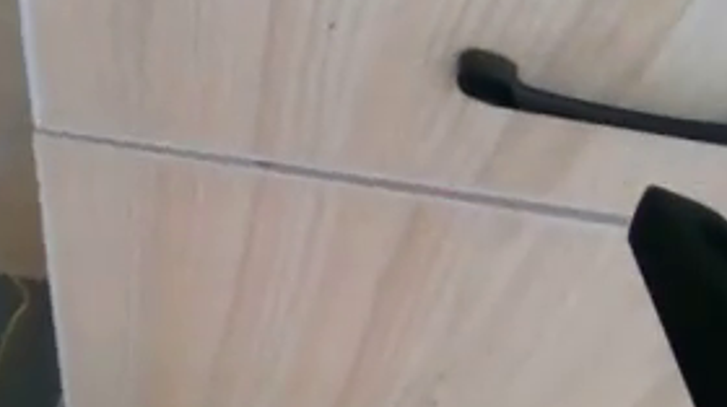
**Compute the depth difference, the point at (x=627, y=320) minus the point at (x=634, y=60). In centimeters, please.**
12.8

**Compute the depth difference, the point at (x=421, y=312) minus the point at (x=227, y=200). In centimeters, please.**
6.8

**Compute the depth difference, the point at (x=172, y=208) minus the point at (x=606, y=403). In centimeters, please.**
-12.2

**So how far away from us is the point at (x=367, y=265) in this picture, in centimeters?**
43.5

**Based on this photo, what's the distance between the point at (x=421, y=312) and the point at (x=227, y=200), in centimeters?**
13.1

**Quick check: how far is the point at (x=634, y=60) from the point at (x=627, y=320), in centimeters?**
17.6

